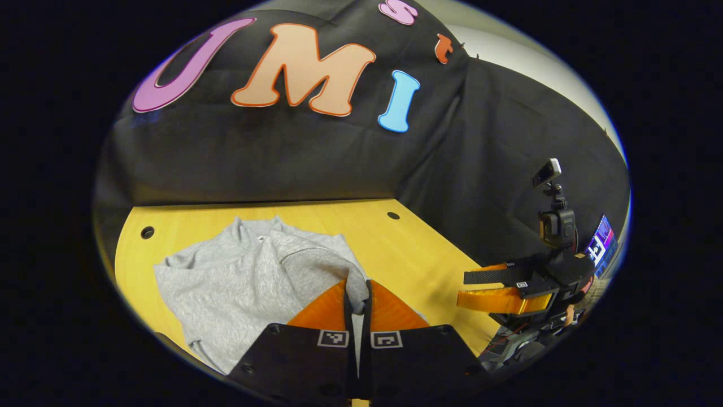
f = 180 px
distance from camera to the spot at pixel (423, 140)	569 millimetres
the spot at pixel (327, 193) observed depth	569 millimetres
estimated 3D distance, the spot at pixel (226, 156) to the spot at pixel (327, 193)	335 millimetres
